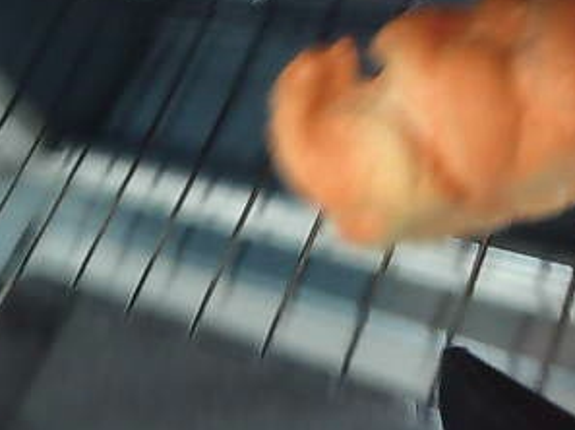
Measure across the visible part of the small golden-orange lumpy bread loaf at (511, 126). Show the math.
Real span ≈ 5.4 cm
Opposite edges: (478, 3), (536, 216)
Span in the image = √((536 - 478)² + (216 - 3)²) = 221 px
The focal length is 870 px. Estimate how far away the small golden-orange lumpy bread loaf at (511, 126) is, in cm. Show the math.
Depth = focal length × real span / span in the image = 870 × 5.4 / 221 = 21.3 cm
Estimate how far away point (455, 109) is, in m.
0.203
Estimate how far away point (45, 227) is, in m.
0.386
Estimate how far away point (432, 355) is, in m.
0.297
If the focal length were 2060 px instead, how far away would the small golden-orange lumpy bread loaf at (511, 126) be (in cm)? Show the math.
Depth = focal length × real span / span in the image = 2060 × 5.4 / 221 = 50.3 cm
